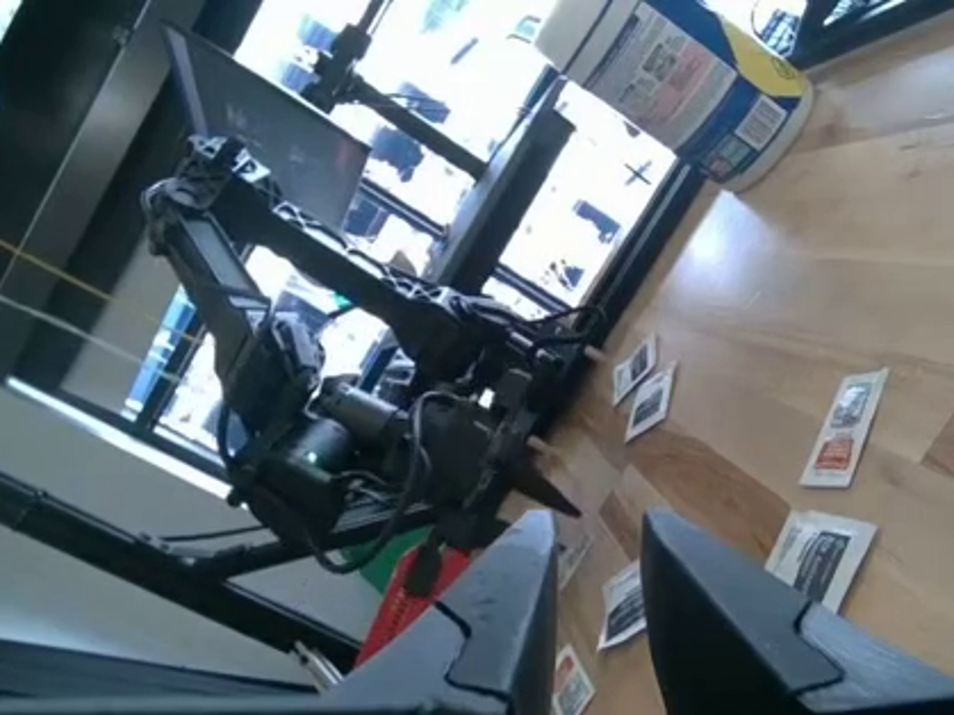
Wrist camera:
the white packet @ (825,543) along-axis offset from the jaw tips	18 cm
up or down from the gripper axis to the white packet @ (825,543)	Down
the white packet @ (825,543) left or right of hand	Right
